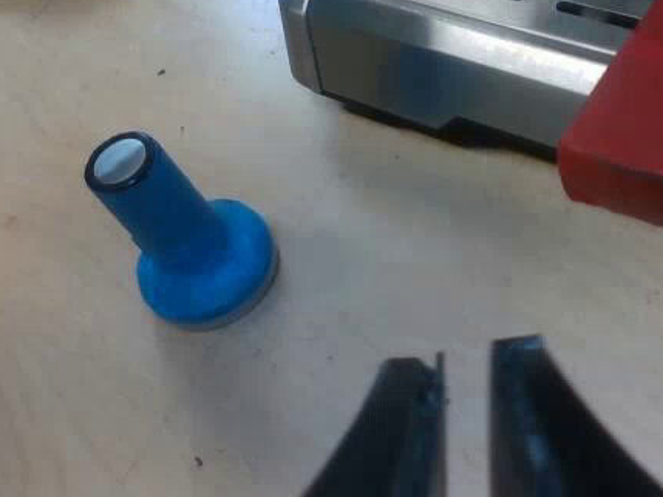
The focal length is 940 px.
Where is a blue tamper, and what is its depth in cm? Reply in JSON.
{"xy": [190, 235], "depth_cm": 32.1}
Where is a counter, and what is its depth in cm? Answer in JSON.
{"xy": [407, 266], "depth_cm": 33.6}
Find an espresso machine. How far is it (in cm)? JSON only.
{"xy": [453, 50], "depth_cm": 31.9}
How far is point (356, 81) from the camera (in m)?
0.356
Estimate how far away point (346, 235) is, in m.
0.351
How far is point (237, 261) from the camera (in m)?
0.334
